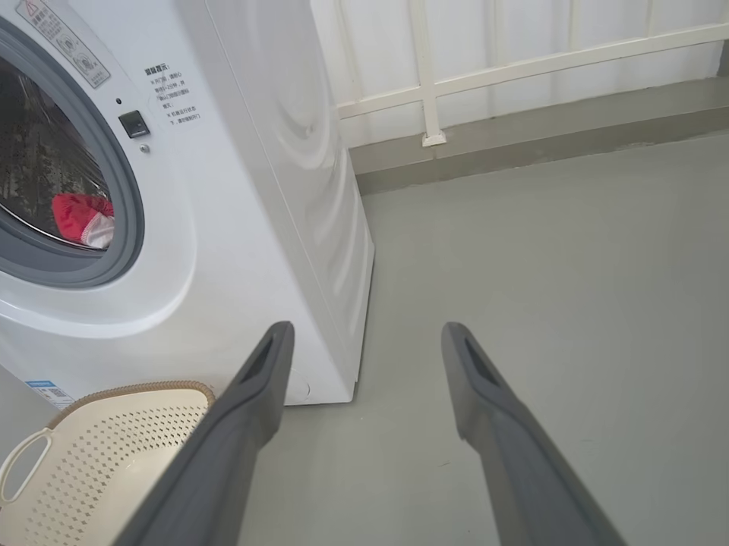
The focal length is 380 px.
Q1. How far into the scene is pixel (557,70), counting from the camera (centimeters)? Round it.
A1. 104 centimeters or so.

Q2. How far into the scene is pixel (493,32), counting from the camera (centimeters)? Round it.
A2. 95 centimeters or so.

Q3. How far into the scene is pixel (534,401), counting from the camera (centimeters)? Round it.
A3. 51 centimeters or so.

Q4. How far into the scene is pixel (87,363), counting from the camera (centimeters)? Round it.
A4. 55 centimeters or so.

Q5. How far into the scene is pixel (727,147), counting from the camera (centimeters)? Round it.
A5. 84 centimeters or so.

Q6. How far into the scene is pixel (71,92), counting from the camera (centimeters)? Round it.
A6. 32 centimeters or so.

